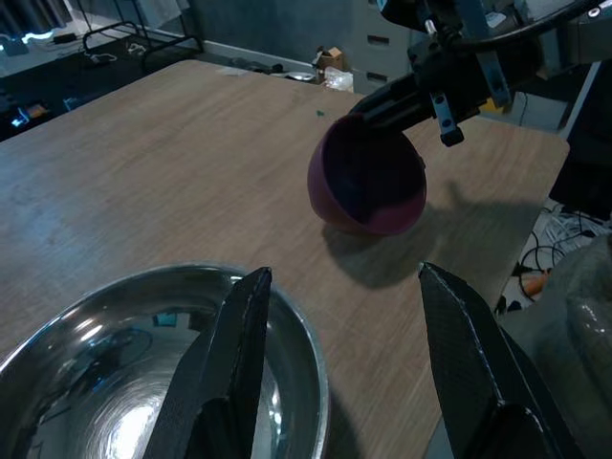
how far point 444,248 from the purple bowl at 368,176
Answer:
9.1 cm
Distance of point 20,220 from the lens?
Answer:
41.0 cm
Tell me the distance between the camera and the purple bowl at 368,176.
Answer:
33.0 cm
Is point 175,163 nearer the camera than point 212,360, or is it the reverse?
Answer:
Point 212,360
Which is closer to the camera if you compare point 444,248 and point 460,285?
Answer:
Point 460,285
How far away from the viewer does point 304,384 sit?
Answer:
20.5 cm
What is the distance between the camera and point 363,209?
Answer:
32.3 cm
